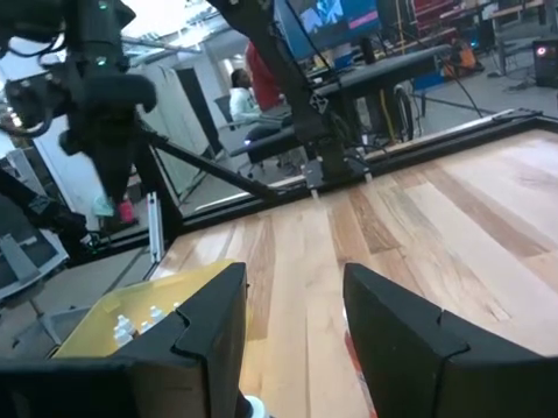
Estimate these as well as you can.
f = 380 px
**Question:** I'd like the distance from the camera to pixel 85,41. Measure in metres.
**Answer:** I'd say 0.347m.

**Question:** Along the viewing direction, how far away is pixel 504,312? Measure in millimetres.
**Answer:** 327mm.

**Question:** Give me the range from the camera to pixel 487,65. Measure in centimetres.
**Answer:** Looks like 406.4cm.

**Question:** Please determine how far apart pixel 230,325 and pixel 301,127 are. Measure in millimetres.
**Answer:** Looks like 649mm.

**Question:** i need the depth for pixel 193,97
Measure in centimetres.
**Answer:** The depth is 368.7cm.

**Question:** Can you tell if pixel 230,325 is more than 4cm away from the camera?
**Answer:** yes

